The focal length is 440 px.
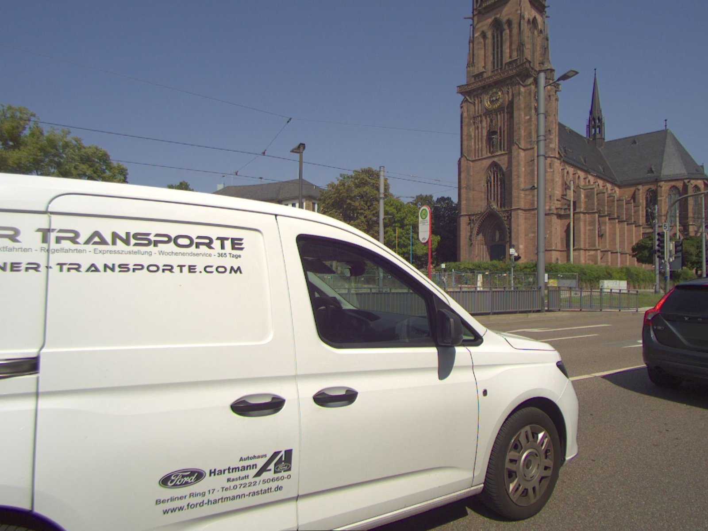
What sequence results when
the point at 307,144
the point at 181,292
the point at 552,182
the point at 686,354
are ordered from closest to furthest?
the point at 181,292, the point at 307,144, the point at 686,354, the point at 552,182

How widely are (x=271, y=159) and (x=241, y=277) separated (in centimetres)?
52

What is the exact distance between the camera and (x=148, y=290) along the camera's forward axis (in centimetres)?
166

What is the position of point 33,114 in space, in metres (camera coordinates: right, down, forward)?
(-1.14, -0.51, 1.50)

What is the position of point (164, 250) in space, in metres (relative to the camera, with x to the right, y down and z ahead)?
(-0.74, -0.05, 1.67)

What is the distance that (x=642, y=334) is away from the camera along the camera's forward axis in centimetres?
566

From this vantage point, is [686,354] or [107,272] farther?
[686,354]

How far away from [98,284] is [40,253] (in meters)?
0.22

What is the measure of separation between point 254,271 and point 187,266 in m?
0.28

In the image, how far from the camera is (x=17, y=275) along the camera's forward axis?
143 cm

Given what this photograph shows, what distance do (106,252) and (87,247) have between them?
0.09 metres

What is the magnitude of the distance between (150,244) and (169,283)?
0.17m

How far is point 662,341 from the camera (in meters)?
5.39

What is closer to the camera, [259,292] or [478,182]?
[259,292]

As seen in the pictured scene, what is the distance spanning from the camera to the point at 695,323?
17.3ft

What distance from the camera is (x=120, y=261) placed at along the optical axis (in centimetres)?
157

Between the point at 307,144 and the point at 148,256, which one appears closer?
the point at 148,256

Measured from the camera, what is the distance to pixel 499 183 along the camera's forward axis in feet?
235

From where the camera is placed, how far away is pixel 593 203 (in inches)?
2975

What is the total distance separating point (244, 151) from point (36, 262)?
0.89m

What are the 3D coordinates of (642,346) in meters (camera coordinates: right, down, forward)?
(3.53, 0.96, 5.49)

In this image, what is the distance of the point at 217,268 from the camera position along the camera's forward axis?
1.83 m

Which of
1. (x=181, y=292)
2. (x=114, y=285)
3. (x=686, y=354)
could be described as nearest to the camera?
(x=114, y=285)
